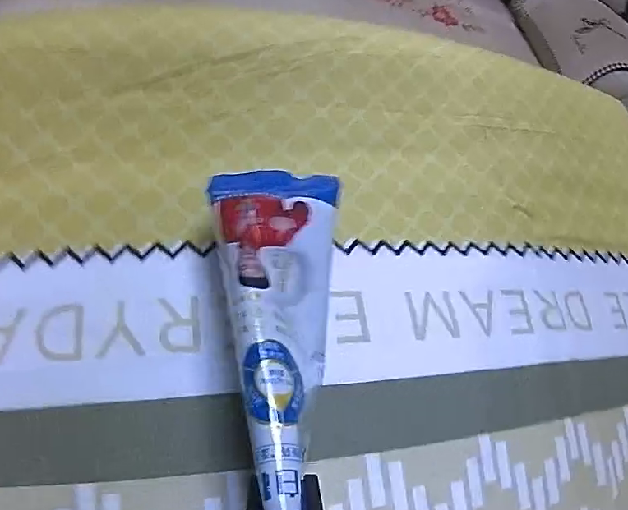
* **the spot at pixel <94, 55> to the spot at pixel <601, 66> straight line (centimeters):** 150.1
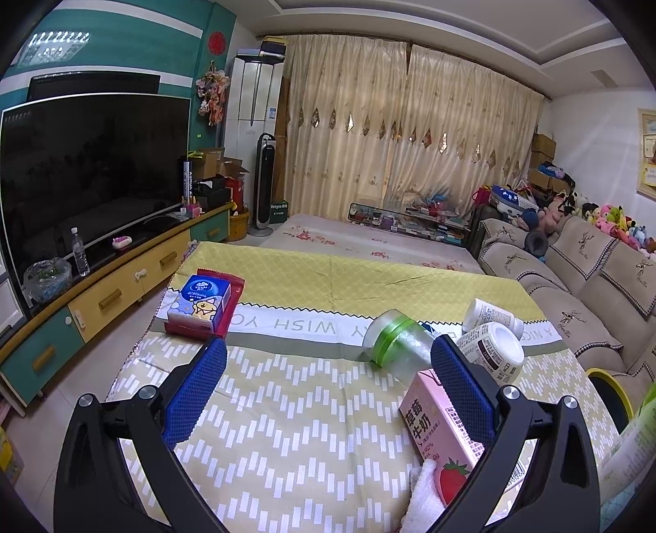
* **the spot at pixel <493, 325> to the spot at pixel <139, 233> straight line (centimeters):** 166.8
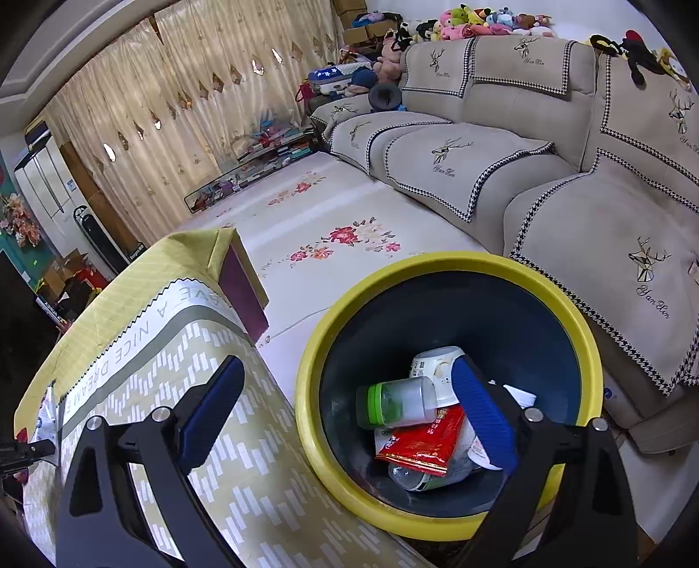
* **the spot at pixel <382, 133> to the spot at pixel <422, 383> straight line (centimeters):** 131.9
